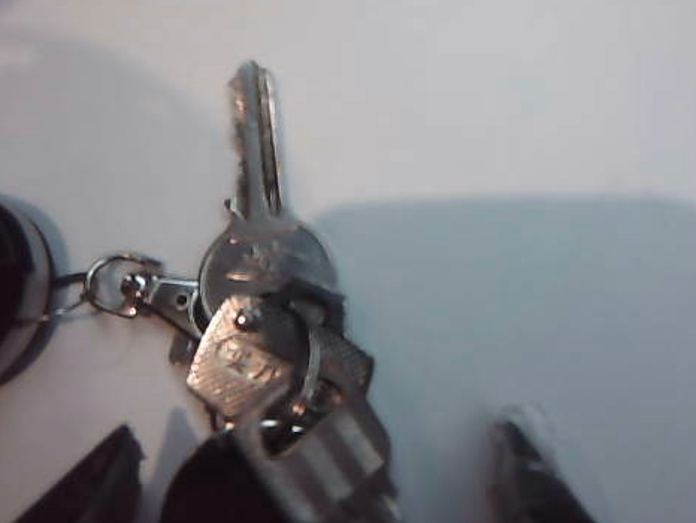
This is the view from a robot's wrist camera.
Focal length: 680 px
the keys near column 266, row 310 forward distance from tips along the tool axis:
2.0 centimetres.
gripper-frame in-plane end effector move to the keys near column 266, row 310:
1.1 centimetres left and 0.5 centimetres up.
